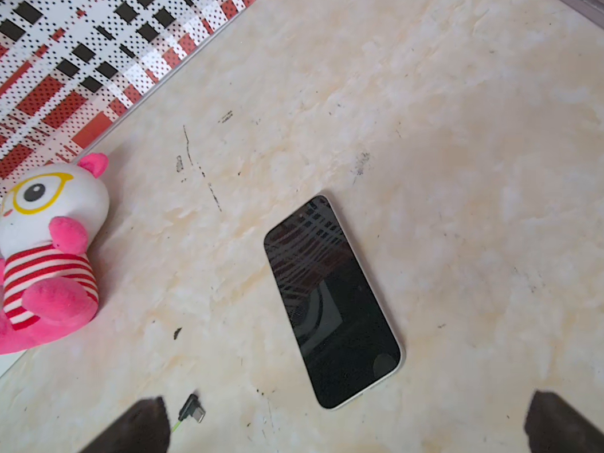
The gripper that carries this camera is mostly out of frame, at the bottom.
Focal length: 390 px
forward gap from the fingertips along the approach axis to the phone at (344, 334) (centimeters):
15
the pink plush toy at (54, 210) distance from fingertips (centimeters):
43
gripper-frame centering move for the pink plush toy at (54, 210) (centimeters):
left by 31, down by 9
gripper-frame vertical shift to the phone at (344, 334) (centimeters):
down by 11
